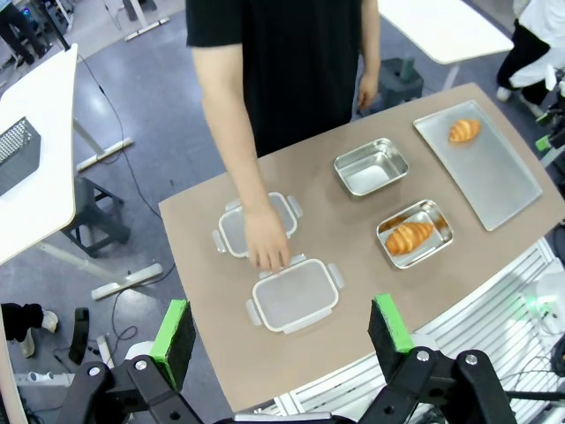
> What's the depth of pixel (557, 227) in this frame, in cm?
~164.4 centimetres
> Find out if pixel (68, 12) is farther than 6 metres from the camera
No
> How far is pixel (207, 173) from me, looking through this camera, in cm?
~193.8 centimetres
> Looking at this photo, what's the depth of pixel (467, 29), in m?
~1.142 metres
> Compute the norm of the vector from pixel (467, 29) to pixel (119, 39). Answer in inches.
~124.2 inches
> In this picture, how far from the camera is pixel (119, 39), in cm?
~268.7 centimetres
